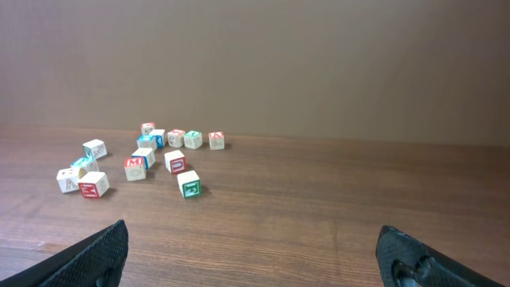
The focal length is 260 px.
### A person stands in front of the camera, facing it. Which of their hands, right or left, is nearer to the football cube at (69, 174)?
right

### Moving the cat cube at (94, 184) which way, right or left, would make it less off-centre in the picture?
right

